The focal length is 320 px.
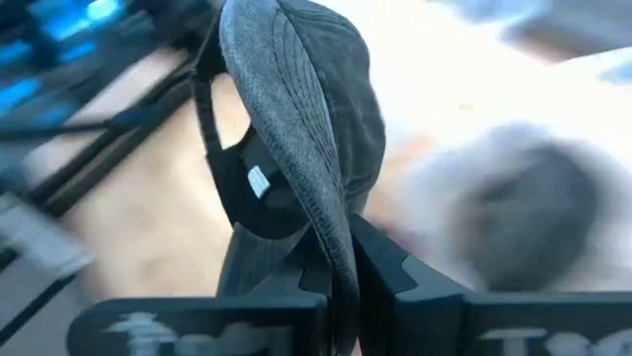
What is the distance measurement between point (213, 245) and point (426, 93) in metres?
0.397

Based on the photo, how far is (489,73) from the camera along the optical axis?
48.2cm

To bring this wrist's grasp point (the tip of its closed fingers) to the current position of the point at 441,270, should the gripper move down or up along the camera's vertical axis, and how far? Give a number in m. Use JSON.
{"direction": "down", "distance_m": 0.091}

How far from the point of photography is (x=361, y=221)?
0.319 ft

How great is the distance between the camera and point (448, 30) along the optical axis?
531 mm

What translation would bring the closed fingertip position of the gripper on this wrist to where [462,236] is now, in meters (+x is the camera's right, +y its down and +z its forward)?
(0.173, 0.053, 0.288)

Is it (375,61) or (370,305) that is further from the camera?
(375,61)

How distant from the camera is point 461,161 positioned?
43.9 centimetres

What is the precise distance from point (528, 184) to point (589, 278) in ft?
0.394

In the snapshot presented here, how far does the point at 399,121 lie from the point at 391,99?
4.3cm

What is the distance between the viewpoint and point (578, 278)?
0.349 meters

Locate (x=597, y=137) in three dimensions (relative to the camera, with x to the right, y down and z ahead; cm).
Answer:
(36.6, -5.3, 41.0)

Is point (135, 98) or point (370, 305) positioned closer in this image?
point (370, 305)

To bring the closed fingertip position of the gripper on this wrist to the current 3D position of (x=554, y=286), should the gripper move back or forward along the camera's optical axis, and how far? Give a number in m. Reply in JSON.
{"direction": "forward", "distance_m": 0.240}

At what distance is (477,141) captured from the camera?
445 mm

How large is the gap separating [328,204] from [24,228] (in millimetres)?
657

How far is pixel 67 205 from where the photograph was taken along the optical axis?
0.566m

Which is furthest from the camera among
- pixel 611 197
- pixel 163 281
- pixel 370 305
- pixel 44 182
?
pixel 44 182

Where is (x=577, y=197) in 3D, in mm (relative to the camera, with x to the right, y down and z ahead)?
(319, 22, 386)

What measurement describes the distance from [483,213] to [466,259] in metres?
0.065

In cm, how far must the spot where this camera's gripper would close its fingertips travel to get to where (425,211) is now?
34.3

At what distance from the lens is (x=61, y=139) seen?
0.610m

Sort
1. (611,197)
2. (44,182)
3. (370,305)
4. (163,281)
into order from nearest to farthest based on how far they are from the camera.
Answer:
(370,305) → (611,197) → (163,281) → (44,182)

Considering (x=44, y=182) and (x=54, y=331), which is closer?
(x=54, y=331)

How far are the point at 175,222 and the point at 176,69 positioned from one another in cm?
28.7

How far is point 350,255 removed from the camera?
0.249 ft

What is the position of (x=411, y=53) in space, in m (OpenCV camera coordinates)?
(0.159, -0.207, 0.528)
